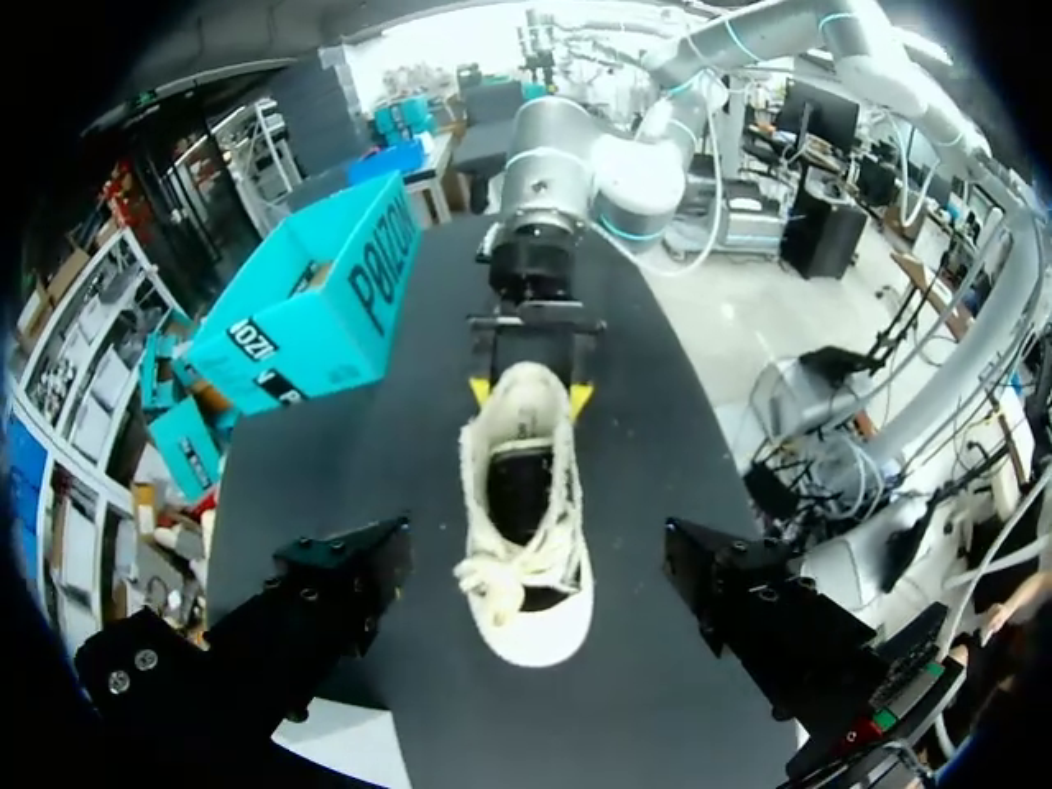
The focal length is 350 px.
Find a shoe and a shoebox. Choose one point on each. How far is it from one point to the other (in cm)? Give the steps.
Shoe: at (523, 576), depth ≈ 20.5 cm
Shoebox: at (301, 327), depth ≈ 31.4 cm
Difference across the image ≈ 31.7 cm
Depth difference = 31.4 - 20.5 = 10.9 cm
Total distance = sqrt(difference across the image^2 + depth difference^2) = sqrt(31.7^2 + 10.9^2) = 33.5 cm
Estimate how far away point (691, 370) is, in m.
0.368
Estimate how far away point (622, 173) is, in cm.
31.2
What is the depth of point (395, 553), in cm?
8.6
